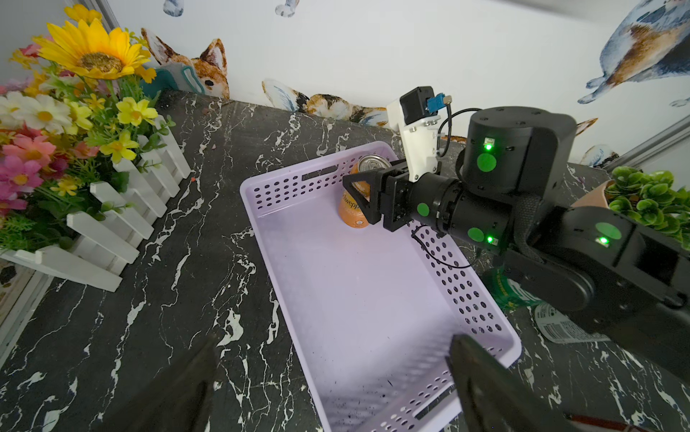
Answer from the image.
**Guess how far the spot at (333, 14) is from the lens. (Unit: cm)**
Looks like 40.7 cm.

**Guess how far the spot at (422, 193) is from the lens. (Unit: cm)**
Looks like 26.7 cm.

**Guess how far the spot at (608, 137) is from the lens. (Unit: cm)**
Looks like 58.1 cm.

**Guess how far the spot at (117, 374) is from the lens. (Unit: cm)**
Looks like 28.2 cm.

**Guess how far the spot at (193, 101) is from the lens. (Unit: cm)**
Looks like 49.8 cm.

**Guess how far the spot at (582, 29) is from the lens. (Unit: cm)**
Looks like 40.5 cm.

